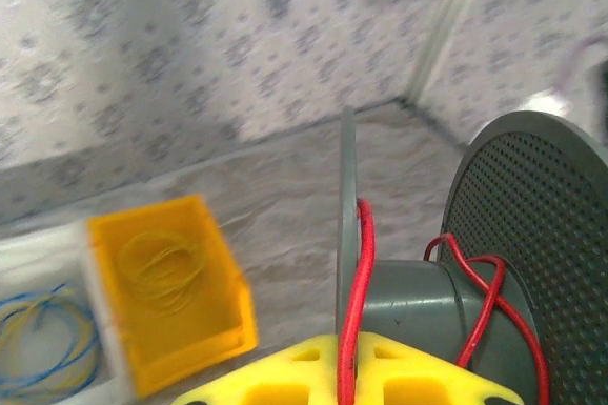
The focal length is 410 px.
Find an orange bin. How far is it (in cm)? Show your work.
Pixel: (217, 302)
Endpoints: (152, 205), (201, 369)
Size in pixels = sqrt((201 - 152)**2 + (369 - 205)**2) = 171 px
True size ~ 18.3 cm
Distance = focal length * true size / size in pixels = 410 * 18.3 / 171 = 43.9 cm
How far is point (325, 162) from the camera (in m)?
0.69
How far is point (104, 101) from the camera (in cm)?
47.9
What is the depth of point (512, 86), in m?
0.75
